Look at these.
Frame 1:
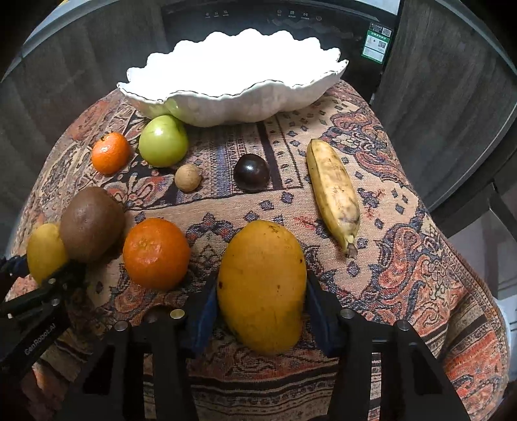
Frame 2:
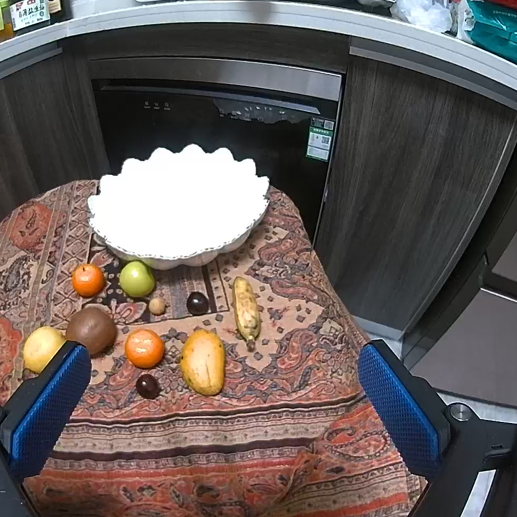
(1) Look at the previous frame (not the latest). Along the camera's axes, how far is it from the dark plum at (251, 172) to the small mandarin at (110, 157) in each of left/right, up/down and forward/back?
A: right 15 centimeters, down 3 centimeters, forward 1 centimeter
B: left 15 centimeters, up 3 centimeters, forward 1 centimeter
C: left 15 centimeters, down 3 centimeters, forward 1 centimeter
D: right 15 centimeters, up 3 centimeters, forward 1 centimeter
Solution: B
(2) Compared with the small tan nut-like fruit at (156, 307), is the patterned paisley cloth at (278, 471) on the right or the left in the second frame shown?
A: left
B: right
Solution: B
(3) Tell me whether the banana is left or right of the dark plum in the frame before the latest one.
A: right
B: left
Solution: A
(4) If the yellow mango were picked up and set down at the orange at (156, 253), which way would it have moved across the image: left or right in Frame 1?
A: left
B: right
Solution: A
